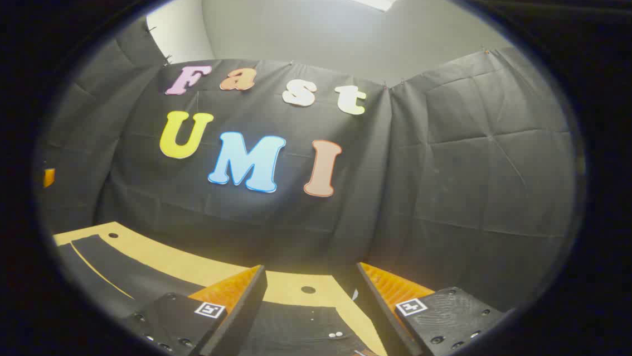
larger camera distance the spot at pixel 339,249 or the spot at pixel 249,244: the spot at pixel 339,249
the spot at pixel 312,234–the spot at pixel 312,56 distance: 54.0 inches
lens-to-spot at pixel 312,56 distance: 41.3 inches
